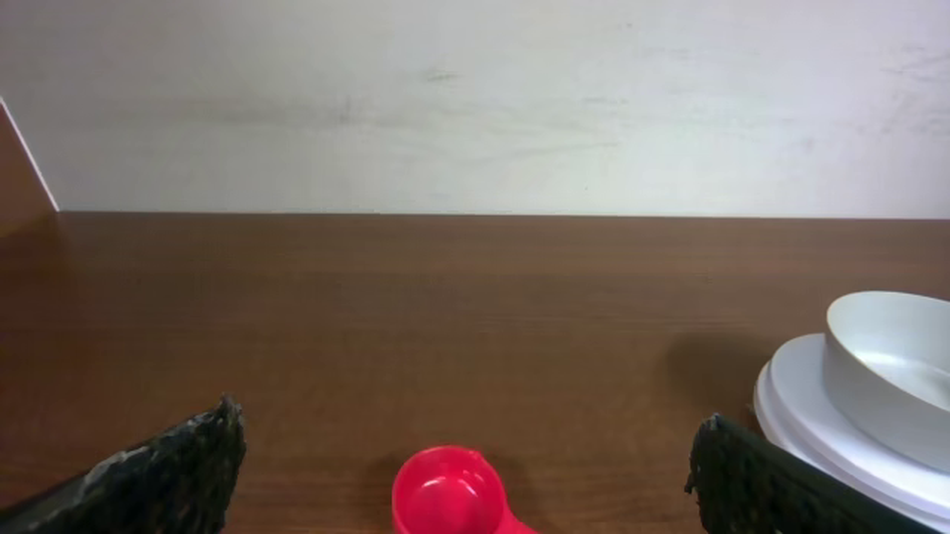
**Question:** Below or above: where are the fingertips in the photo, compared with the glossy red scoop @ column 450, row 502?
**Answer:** Above.

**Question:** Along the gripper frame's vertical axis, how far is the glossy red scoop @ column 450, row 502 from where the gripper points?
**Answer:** Down 0.161 m.

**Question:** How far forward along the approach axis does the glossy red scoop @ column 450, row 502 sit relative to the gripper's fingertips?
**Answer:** About 0.111 m.

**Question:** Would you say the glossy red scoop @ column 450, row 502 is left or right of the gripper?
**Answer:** Left.

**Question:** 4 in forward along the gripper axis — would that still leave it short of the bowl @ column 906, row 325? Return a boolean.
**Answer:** True

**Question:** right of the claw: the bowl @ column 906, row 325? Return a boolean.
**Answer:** True

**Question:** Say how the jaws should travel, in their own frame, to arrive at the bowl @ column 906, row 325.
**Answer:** Right 0.283 m, then down 0.099 m, then forward 0.194 m.

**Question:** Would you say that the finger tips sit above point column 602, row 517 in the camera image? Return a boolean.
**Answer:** True.

